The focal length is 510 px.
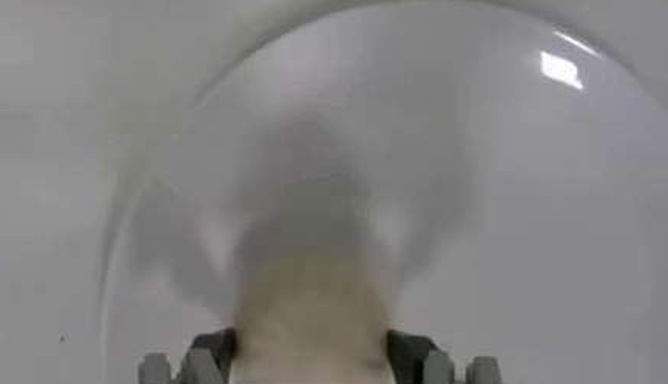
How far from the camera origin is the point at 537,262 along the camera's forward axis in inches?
10.61

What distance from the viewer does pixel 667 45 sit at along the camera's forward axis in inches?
11.56

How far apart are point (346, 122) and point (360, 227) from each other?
0.171ft

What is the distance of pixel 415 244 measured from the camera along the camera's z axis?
259 mm

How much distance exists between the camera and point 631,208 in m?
0.266

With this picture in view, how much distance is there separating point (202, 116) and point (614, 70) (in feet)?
0.648

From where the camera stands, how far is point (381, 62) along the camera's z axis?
25.1 cm

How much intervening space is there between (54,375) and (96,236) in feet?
0.231

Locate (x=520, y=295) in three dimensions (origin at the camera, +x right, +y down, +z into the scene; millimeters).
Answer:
(96, 54, 268)

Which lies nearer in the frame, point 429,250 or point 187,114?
point 187,114

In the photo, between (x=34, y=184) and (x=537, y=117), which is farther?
(x=537, y=117)

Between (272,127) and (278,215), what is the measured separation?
42 mm

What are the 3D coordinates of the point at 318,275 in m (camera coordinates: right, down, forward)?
(-0.008, 0.041, 0.248)

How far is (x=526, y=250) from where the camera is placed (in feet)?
0.881

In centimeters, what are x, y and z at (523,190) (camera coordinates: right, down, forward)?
(9.5, 0.0, 26.7)

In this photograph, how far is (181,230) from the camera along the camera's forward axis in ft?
0.755

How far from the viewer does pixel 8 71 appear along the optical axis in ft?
0.766

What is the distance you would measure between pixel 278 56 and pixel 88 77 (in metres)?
0.094

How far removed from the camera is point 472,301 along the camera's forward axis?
264 millimetres

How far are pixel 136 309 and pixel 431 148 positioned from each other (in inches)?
6.39

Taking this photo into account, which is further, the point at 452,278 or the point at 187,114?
the point at 452,278
